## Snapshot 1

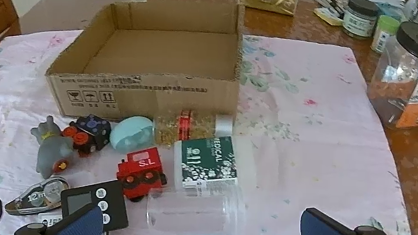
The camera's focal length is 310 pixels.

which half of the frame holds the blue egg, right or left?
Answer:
left
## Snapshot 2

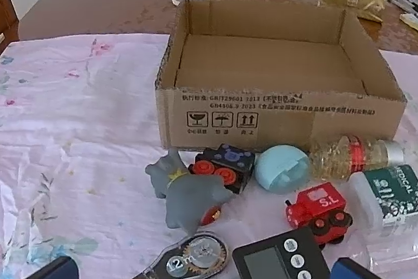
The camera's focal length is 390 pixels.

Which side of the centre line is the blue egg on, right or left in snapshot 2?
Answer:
right
